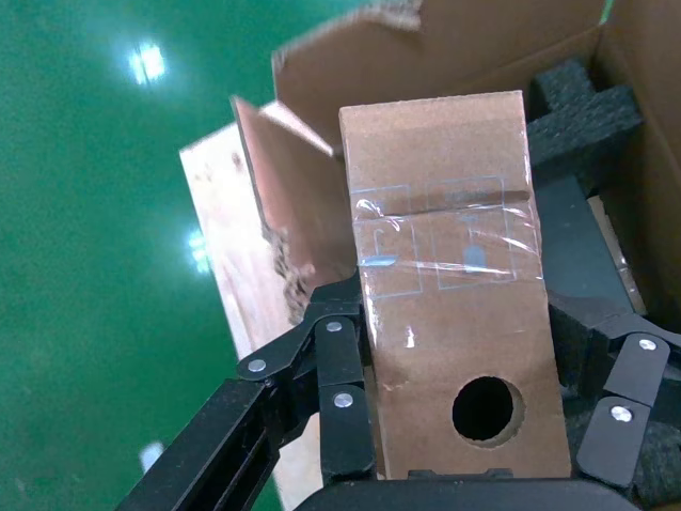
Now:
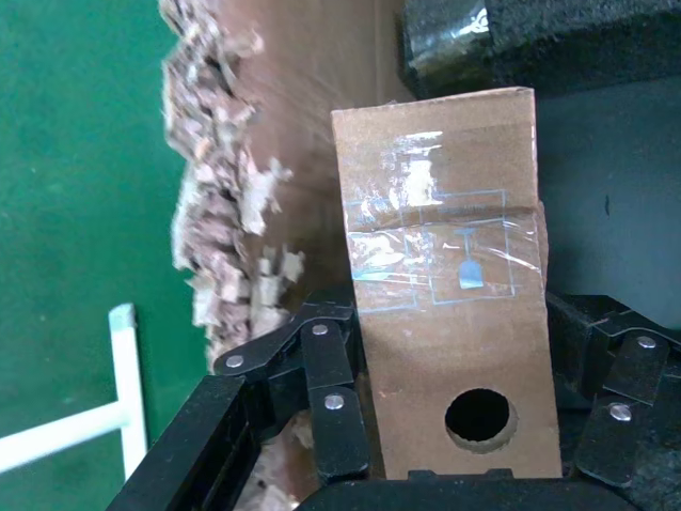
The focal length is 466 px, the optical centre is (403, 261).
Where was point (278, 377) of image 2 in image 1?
on the gripper
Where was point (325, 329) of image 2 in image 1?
on the gripper
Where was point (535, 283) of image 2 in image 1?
moved
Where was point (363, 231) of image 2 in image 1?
moved
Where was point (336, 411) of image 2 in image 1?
on the gripper
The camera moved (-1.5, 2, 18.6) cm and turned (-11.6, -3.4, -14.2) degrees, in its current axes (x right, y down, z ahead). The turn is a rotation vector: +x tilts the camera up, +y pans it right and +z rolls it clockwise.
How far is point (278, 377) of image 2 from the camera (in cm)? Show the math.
In image 1: it moves with the camera, so can't triangulate
Estimated depth ≈ 11.2 cm
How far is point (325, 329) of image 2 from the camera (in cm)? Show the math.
In image 1: it moves with the camera, so can't triangulate
Estimated depth ≈ 12.2 cm
